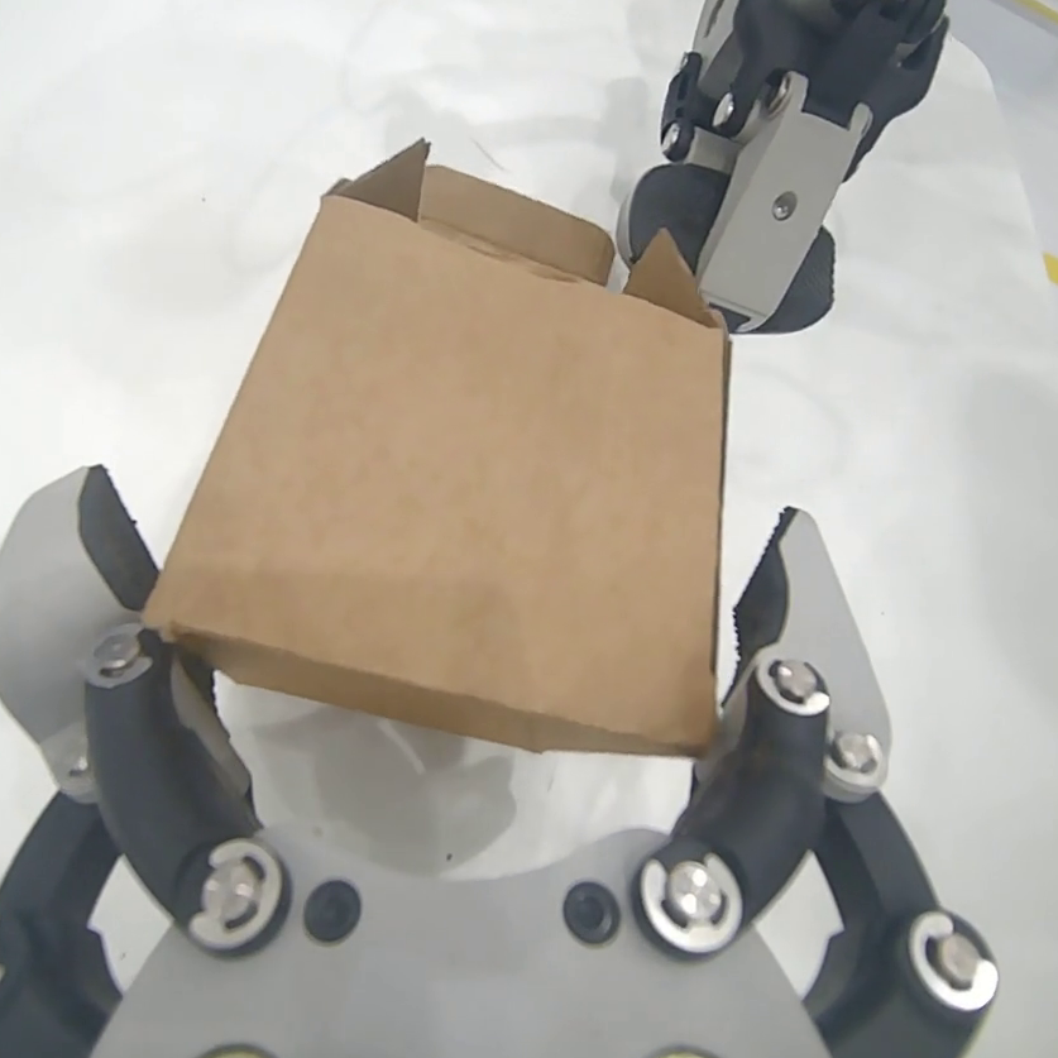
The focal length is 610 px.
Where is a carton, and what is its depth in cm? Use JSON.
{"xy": [469, 468], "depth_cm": 9.5}
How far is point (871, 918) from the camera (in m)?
0.066
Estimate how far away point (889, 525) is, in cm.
21.8
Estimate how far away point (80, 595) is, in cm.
8.0
